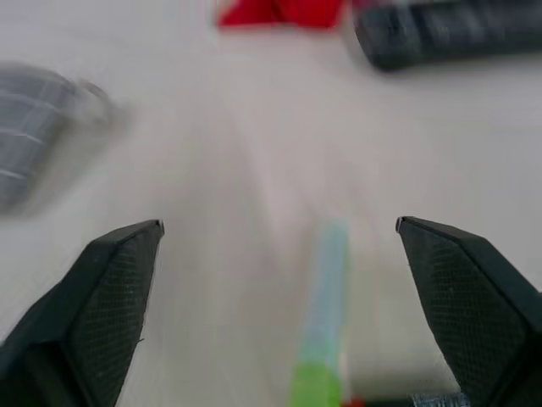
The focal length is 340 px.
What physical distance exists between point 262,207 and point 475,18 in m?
0.243

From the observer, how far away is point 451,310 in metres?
0.074

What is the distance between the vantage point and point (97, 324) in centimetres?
6.3

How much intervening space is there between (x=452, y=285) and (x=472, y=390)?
2.1 centimetres

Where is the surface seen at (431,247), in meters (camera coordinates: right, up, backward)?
(0.042, -0.011, -0.085)

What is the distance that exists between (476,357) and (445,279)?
0.017 meters

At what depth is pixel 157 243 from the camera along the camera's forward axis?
0.101m

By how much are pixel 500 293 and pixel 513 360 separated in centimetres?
1.1

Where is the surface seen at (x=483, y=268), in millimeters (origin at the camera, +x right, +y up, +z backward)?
(43, -13, -66)

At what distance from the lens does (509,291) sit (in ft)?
0.200

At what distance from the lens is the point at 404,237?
0.331 ft

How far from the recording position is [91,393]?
2.39 inches

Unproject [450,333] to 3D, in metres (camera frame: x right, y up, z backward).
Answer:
(0.042, -0.030, -0.075)

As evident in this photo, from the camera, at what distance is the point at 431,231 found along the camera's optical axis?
8.5 centimetres

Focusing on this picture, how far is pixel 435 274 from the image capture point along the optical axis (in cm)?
8.2

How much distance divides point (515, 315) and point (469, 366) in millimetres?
18

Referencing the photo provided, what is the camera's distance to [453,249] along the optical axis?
74 millimetres
